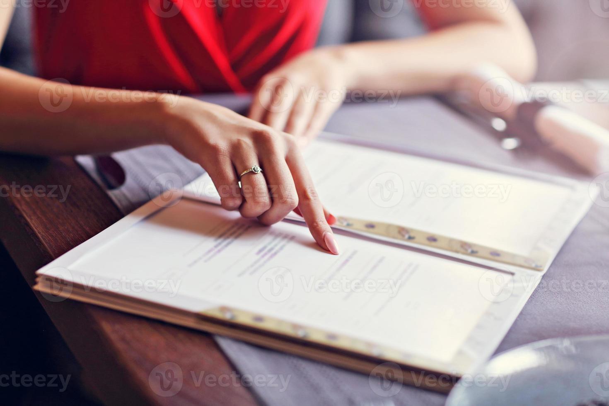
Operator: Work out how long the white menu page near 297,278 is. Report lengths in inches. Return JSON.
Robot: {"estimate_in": 11.0}
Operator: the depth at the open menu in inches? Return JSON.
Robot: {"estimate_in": 17.6}
